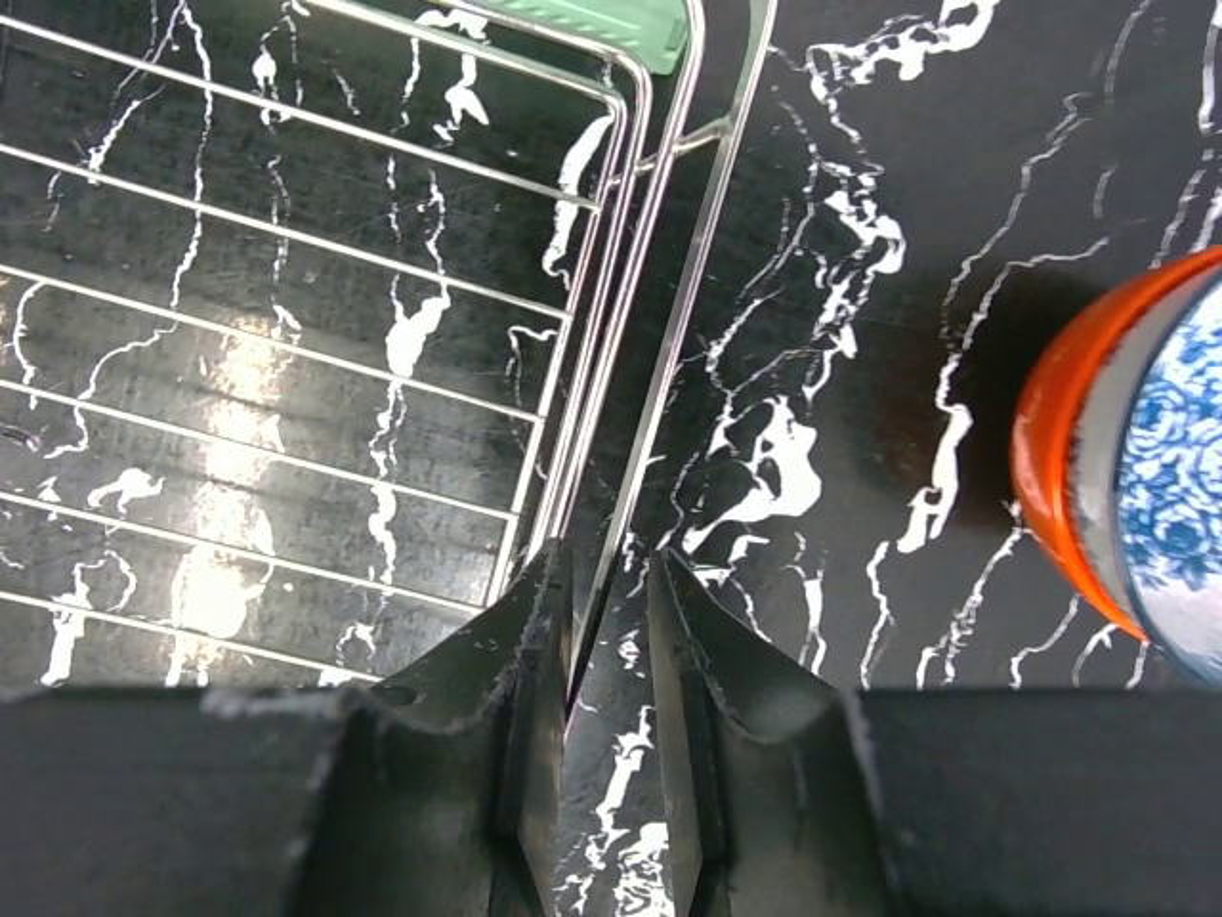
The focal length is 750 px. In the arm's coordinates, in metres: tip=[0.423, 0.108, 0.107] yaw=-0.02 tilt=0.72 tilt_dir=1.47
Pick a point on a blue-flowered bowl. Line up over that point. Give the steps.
Blue-flowered bowl: pixel (1169, 467)
Spot straight below the gripper: (593, 483)
Error right in the image ≈ 0.123 m
Error up in the image ≈ 0.016 m
Image right, in the arm's axes = (cos(yaw), sin(yaw)) = (cos(-0.02), sin(-0.02)) = (1.000, -0.020)
Image up, in the arm's axes = (-sin(yaw), cos(yaw)) = (0.020, 1.000)
Move = error right * image right + error up * image up = 0.123 * (1.000, -0.020) + 0.016 * (0.020, 1.000) = (0.123, 0.014) m
Goal = tip + move = (0.423, 0.108) + (0.123, 0.014) = (0.546, 0.122) m
Distance to move = sqrt(0.123^2 + 0.014^2) = 0.124 m
Lined up to begin with (within 0.02 m)? 0.124 >= 0.02, so no
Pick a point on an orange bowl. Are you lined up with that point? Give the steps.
Orange bowl: pixel (1058, 386)
Spot straight below the gripper: (593, 483)
Error right in the image ≈ 0.120 m
Error up in the image ≈ 0.032 m
Image right, in the arm's axes = (cos(yaw), sin(yaw)) = (cos(-0.02), sin(-0.02)) = (1.000, -0.020)
Image up, in the arm's axes = (-sin(yaw), cos(yaw)) = (0.020, 1.000)
Move = error right * image right + error up * image up = 0.120 * (1.000, -0.020) + 0.032 * (0.020, 1.000) = (0.121, 0.030) m
Goal = tip + move = (0.423, 0.108) + (0.121, 0.030) = (0.544, 0.138) m
Distance to move = sqrt(0.121^2 + 0.030^2) = 0.125 m
Lined up (within 0.02 m)? 0.125 >= 0.02, so no
